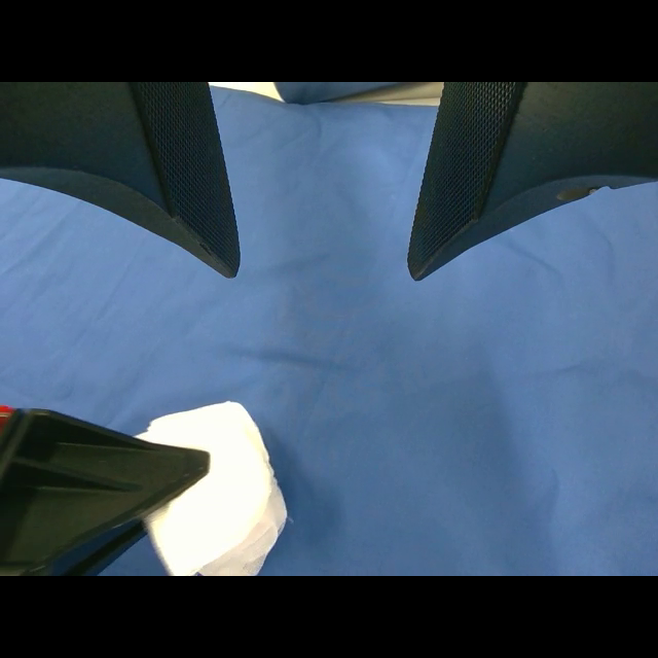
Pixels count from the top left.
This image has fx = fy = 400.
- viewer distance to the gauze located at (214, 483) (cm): 19
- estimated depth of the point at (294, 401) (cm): 24
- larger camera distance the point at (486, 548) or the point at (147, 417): point at (147, 417)
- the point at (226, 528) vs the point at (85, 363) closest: point at (226, 528)
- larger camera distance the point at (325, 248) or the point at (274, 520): point at (325, 248)
